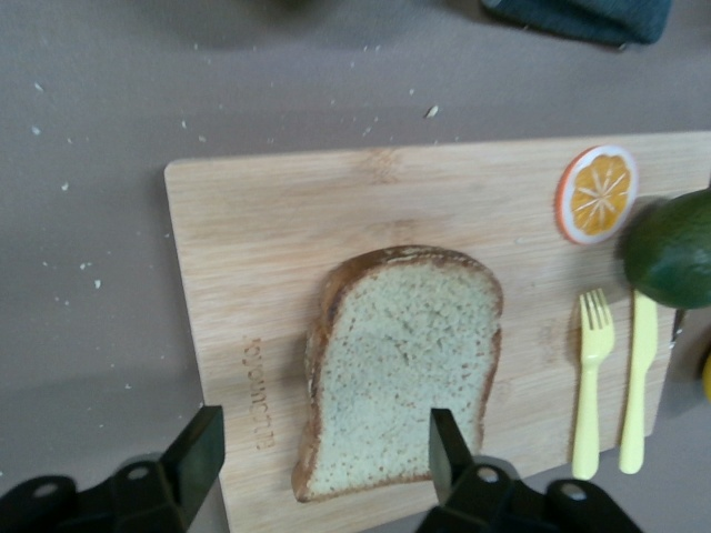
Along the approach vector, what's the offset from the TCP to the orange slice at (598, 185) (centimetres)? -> 9.3 cm
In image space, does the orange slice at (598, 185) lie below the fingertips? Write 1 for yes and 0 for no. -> 0
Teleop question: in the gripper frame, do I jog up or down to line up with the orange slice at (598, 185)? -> Up
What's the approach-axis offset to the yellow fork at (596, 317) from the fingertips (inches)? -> 4.3 in
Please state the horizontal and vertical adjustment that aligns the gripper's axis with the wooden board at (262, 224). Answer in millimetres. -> Left: 33 mm / up: 75 mm
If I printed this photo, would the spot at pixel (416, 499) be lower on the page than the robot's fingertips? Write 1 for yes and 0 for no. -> 1
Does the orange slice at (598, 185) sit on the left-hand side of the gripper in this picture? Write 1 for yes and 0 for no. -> 0
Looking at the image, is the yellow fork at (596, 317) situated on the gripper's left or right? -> Right
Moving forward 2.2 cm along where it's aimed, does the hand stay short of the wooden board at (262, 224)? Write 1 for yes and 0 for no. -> 1
